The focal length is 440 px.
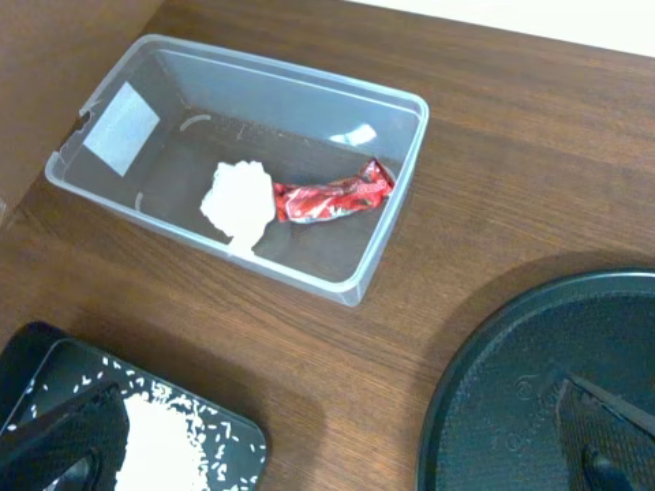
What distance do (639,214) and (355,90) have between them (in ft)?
0.958

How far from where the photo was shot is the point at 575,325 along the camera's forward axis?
1.217ft

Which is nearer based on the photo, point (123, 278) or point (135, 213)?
point (135, 213)

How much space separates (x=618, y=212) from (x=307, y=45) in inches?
15.87

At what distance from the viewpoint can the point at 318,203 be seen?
432 millimetres

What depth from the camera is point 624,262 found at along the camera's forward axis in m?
0.390

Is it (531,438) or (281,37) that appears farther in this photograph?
(281,37)

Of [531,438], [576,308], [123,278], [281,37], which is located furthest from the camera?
[281,37]

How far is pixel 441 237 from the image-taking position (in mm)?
428

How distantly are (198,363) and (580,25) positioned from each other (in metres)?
0.538

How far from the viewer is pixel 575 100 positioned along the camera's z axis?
464 mm

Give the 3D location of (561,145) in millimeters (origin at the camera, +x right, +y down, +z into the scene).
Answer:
(242, -104, 446)

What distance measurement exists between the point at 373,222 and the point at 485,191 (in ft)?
0.386

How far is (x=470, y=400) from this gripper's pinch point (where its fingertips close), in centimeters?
30.6

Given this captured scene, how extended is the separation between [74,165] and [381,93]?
0.305m

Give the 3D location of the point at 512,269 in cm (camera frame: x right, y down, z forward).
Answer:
(17.2, 2.2, 40.5)

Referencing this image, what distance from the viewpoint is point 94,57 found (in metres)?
0.573

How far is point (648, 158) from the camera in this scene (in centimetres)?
42.5

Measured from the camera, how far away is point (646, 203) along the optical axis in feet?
1.337

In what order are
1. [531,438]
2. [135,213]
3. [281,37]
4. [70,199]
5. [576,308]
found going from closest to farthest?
[531,438] → [576,308] → [135,213] → [70,199] → [281,37]

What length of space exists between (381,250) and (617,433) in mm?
339

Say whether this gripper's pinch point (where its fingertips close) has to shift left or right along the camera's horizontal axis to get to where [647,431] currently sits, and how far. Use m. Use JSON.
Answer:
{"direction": "right", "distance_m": 0.047}

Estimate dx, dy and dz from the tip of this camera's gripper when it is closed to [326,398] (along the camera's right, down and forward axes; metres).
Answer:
(-0.003, 0.100, 0.292)

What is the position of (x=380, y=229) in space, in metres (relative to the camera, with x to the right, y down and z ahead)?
(0.041, -0.012, 0.340)

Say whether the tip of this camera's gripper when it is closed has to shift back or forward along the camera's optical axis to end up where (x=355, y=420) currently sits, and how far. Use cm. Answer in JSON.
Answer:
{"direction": "forward", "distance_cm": 28.1}

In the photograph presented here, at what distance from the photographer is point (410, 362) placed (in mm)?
388

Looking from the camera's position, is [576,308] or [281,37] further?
[281,37]
